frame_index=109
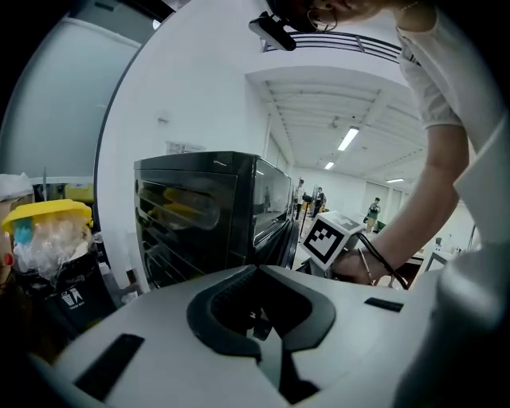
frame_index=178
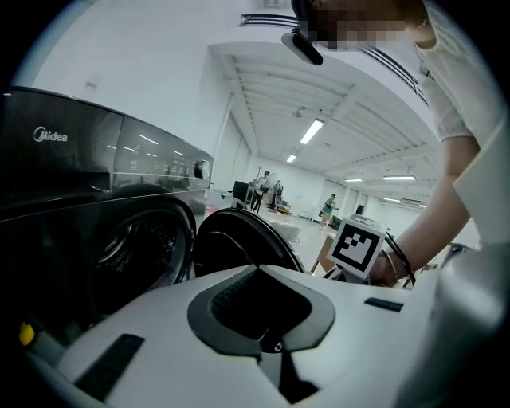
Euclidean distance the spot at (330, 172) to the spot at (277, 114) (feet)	11
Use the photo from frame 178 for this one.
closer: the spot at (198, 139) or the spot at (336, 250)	spot at (336, 250)
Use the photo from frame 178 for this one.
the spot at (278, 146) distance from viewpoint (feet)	14
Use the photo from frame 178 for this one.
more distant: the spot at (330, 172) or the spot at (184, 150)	spot at (330, 172)
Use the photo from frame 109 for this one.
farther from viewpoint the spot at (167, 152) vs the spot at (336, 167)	spot at (336, 167)
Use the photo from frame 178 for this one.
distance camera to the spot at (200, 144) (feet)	5
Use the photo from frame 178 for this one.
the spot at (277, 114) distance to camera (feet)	8
